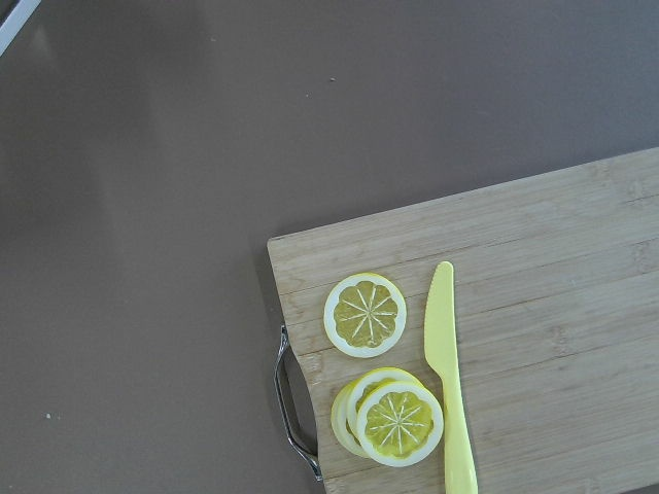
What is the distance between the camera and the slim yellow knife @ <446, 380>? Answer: The camera's distance to the slim yellow knife @ <446, 380> comes out to 333 millimeters.
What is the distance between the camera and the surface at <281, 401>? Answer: The camera's distance to the surface at <281, 401> comes out to 348 millimeters.
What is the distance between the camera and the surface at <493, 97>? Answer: The camera's distance to the surface at <493, 97> comes out to 356 millimeters.
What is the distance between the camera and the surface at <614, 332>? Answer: The camera's distance to the surface at <614, 332> comes out to 344 millimeters.
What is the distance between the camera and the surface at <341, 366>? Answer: The camera's distance to the surface at <341, 366> comes out to 337 millimeters.
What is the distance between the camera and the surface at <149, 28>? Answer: The camera's distance to the surface at <149, 28> comes out to 348 millimeters.
